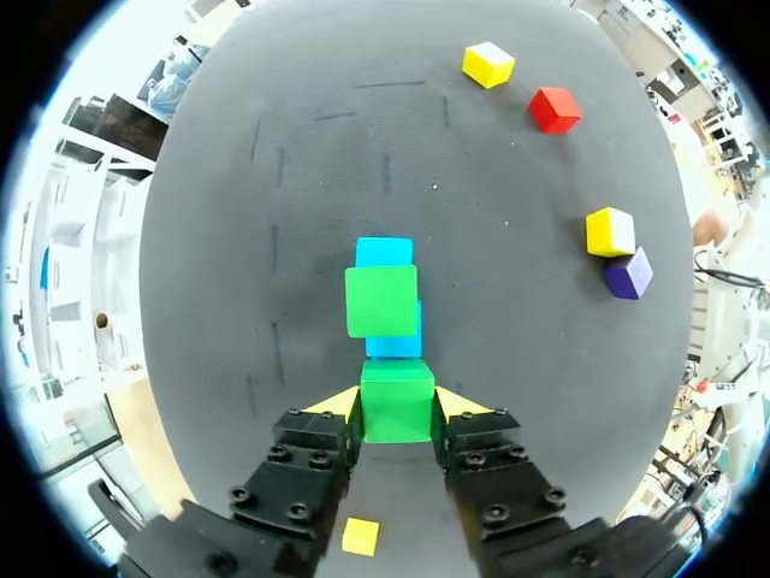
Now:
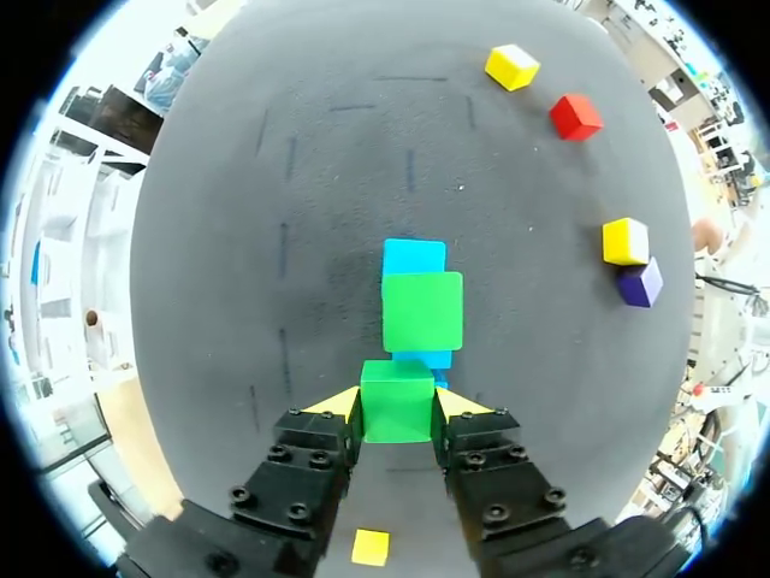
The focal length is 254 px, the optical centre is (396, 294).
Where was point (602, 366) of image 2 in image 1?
[589, 360]
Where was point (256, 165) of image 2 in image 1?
[250, 174]
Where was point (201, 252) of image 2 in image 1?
[203, 254]
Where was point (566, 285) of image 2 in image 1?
[545, 278]
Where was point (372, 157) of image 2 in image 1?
[352, 162]
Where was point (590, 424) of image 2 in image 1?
[579, 419]
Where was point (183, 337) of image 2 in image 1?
[188, 332]
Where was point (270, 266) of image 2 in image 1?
[263, 266]
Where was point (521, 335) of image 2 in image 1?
[499, 327]
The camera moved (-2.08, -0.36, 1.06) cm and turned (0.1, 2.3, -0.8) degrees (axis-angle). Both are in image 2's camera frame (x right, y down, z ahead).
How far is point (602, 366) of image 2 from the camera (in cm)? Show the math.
In image 1: (589, 360)
Lens distortion: too large to triangulate
Depth ≈ 15.2 cm
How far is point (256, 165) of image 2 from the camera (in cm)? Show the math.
In image 1: (250, 174)
Lens distortion: too large to triangulate
Depth ≈ 15.4 cm
